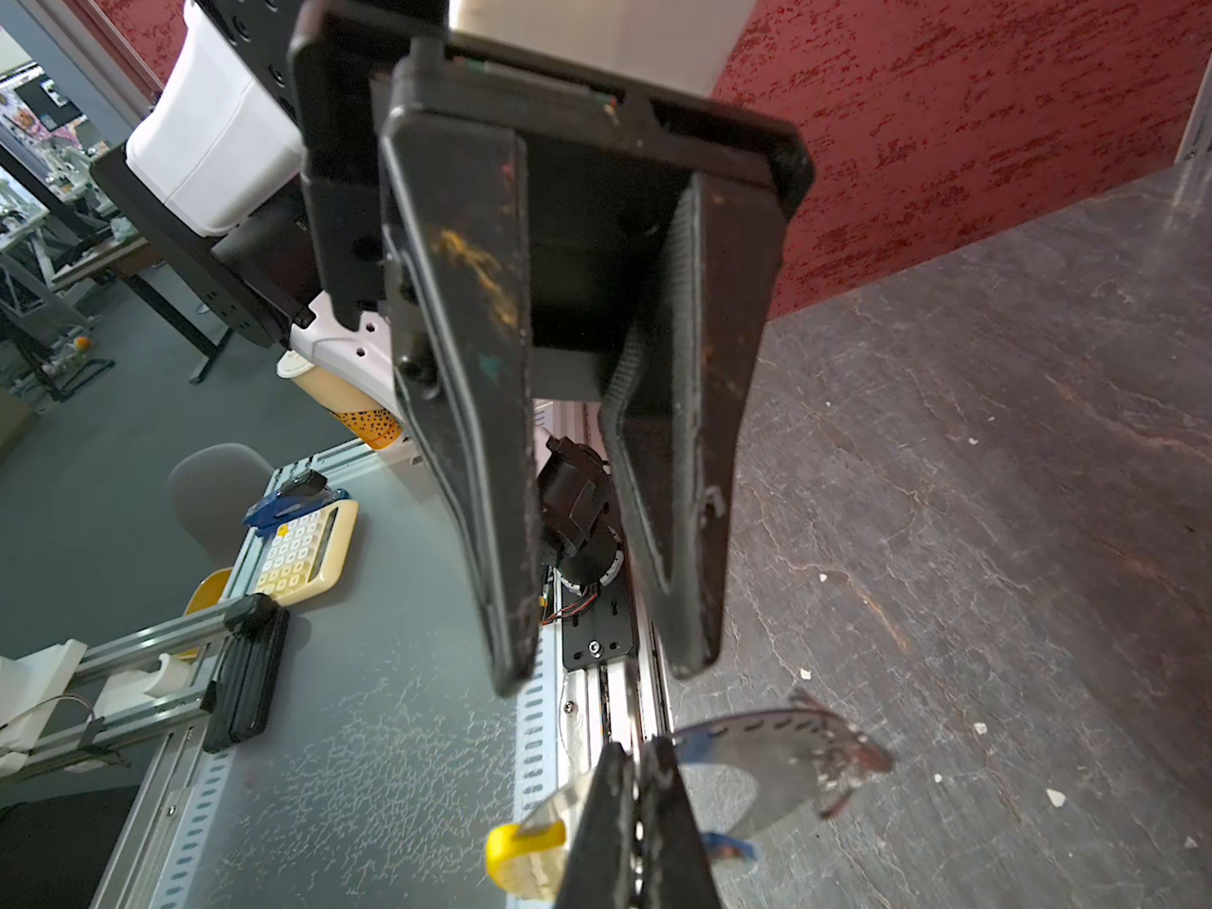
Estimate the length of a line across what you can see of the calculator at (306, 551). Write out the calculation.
True span ≈ 12.4 cm
Opposite edges: (288, 605), (321, 508)
Apparent span = √((321 - 288)² + (605 - 508)²) = 102 px
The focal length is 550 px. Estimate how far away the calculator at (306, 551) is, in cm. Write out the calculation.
Depth = focal length × true span / apparent span = 550 × 12.4 / 102 = 66.9 cm
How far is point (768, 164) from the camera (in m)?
0.123
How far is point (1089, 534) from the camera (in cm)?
41.6
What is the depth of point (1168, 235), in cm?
55.2
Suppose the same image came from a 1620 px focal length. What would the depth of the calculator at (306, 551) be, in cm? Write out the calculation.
Depth = focal length × true span / apparent span = 1620 × 12.4 / 102 = 196.9 cm
